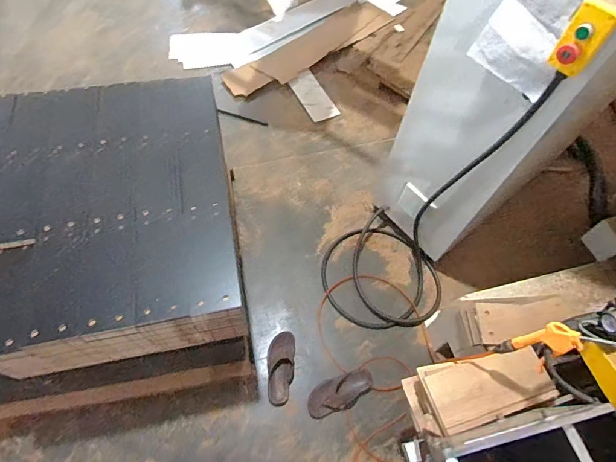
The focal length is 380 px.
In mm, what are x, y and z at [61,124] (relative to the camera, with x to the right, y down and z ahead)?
(-787, -341, 1202)

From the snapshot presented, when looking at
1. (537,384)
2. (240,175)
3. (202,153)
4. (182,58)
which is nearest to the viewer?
(537,384)

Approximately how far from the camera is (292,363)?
55.80 inches

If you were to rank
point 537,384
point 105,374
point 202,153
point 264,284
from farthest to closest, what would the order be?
point 264,284 > point 105,374 > point 202,153 > point 537,384

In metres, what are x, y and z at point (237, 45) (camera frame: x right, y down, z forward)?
(-0.428, -1.127, 2.303)

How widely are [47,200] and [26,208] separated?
0.06 m

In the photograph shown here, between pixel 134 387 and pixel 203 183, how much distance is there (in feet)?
2.61

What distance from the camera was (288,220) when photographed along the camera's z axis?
69.56 inches

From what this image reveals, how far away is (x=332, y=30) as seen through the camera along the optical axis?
89.63 inches

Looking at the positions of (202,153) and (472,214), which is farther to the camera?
(472,214)

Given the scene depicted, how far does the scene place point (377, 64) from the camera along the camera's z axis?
206.9 centimetres

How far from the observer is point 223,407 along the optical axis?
1.37 metres

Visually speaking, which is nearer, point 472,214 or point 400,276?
point 472,214

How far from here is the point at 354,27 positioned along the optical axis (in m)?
2.31

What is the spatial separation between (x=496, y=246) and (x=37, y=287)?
169.1 centimetres

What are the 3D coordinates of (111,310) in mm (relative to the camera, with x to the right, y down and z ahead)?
(-489, 197, 937)

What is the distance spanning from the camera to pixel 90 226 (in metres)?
1.05

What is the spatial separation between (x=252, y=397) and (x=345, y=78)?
1.73 meters

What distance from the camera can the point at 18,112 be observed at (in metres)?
1.20

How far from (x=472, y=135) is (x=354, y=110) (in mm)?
1104

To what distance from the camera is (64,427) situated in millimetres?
1277

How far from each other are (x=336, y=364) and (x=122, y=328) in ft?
2.65

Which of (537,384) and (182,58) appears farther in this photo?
(182,58)
